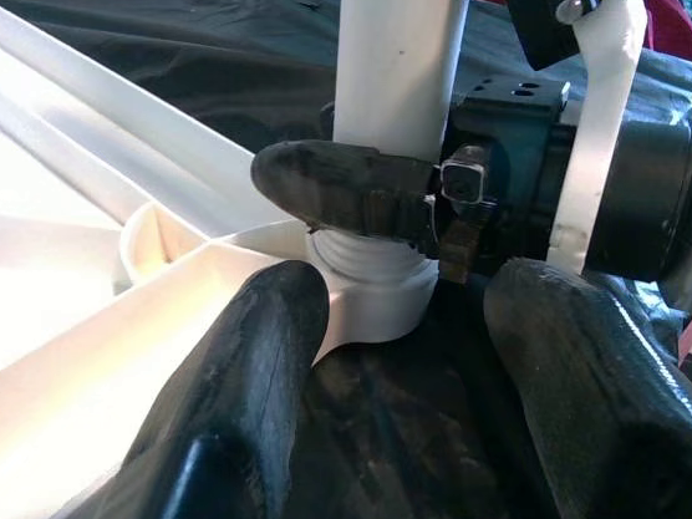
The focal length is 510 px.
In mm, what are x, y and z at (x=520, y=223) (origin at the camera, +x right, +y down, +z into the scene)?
(47, -10, 136)

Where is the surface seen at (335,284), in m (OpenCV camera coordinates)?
(-0.003, 0.008, 0.164)

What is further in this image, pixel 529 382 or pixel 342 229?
pixel 342 229

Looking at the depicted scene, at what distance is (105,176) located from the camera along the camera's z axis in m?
0.205

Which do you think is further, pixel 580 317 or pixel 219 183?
pixel 219 183

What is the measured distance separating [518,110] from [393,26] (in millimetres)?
40

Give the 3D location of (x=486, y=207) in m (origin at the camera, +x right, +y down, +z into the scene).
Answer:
(0.037, -0.014, 0.132)

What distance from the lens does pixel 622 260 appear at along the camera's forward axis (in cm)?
13.4

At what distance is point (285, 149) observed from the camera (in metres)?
0.149

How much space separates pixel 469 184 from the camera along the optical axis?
124 millimetres

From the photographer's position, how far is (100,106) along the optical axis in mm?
266

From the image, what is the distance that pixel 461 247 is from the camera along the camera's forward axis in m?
0.133

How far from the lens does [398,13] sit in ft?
0.424

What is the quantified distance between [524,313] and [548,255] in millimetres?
55

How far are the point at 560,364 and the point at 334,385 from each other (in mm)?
110

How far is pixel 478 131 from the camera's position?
13.9 cm

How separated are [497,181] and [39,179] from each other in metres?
0.192

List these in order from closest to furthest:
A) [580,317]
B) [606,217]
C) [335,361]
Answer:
[580,317], [606,217], [335,361]

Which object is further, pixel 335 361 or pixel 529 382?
pixel 335 361

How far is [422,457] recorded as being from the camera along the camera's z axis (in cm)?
15.4

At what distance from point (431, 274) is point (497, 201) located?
4.5cm

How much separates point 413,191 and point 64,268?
12.5 centimetres

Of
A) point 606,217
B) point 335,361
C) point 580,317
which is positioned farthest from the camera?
point 335,361
